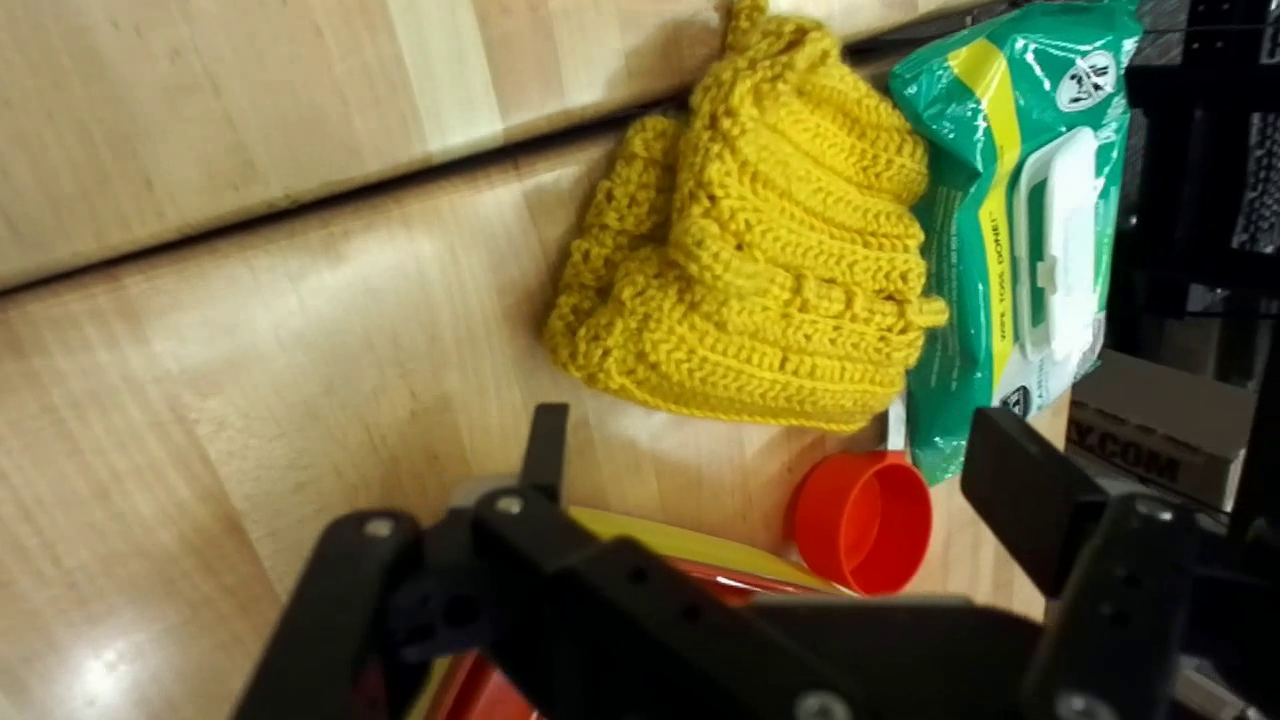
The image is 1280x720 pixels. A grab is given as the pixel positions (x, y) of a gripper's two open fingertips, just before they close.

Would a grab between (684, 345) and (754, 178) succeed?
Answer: Yes

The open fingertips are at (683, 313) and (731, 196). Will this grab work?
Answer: Yes

